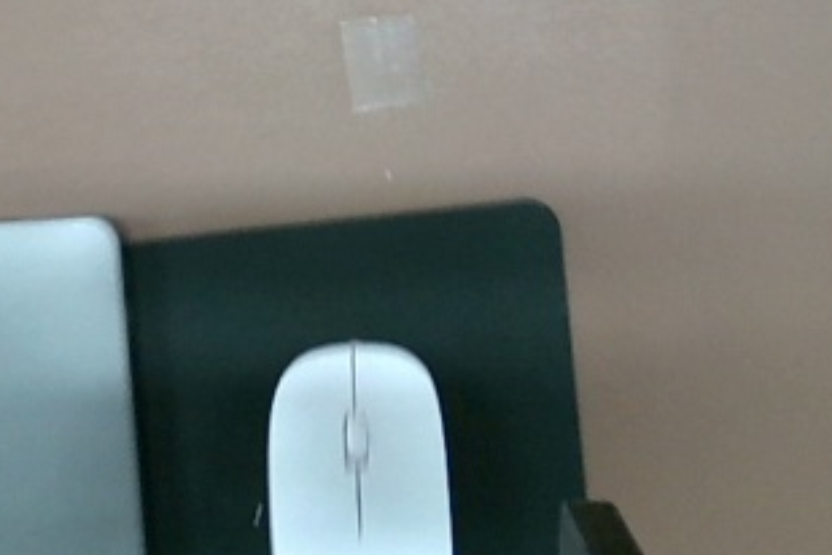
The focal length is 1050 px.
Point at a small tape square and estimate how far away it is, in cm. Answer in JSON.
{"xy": [380, 63], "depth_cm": 34.5}
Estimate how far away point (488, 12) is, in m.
0.342
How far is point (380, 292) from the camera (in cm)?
34.7
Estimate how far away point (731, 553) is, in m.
0.348
